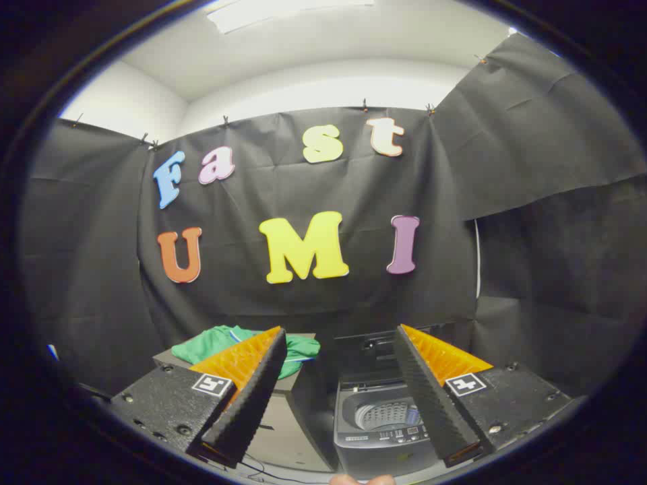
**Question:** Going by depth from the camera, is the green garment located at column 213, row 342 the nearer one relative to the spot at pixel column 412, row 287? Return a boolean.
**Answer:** true

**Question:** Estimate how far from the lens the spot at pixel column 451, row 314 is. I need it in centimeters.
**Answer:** 82.0 cm

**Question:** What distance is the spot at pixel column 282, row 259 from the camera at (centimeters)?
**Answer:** 90.3 cm

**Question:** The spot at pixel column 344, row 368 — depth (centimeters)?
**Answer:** 52.4 cm

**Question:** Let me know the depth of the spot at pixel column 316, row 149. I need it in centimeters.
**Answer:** 91.2 cm

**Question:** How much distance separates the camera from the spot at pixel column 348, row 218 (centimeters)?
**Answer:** 89.1 cm

